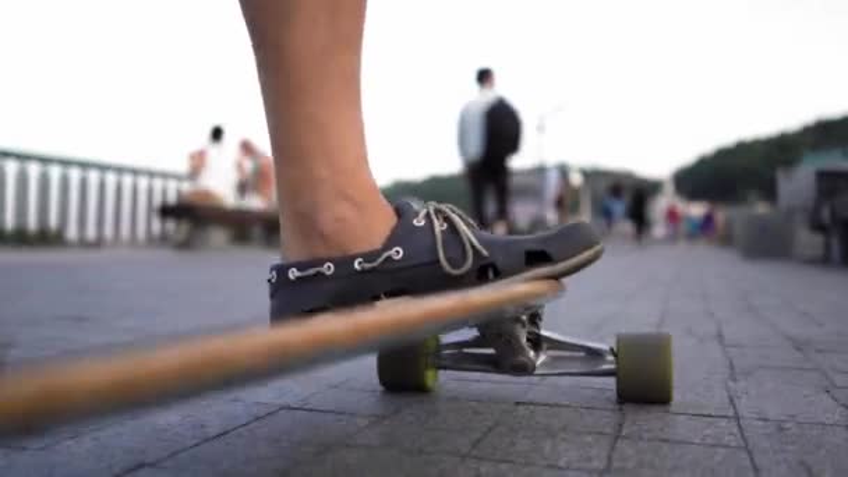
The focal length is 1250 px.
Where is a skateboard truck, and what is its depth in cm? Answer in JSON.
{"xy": [550, 360], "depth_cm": 105.9}
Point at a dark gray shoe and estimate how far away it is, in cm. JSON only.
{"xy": [430, 264], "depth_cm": 98.3}
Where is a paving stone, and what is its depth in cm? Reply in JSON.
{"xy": [546, 448], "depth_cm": 95.7}
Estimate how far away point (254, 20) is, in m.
0.952
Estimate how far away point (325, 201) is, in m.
0.987
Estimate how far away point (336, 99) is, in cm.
97.4
